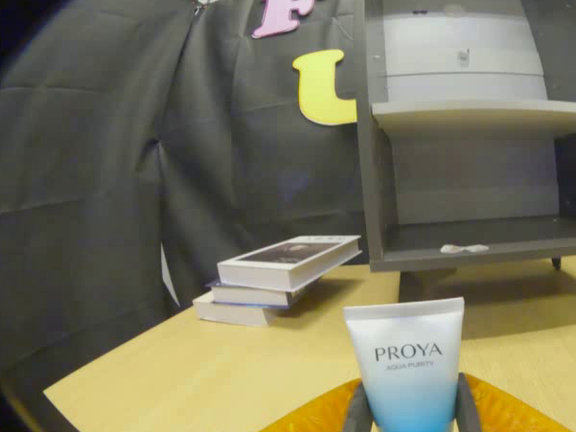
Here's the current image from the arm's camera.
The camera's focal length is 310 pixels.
Question: Okay, the surface at (217,166) versus the surface at (416,147): which one's closer to the camera?
Answer: surface at (416,147)

Question: Okay, the surface at (217,62) versus the surface at (449,108): which one's closer to the camera?
Answer: surface at (449,108)

Question: Okay, the surface at (227,334) versus the surface at (533,370): which one's closer to the camera?
Answer: surface at (533,370)

Question: Kindly provide the distance between the surface at (227,334) and the surface at (237,50). Use cm. A rough figure will do.
Answer: 49

Question: Where along the depth axis is the surface at (237,50), counting from the camera, in cm? A rough figure will do.
Answer: 47

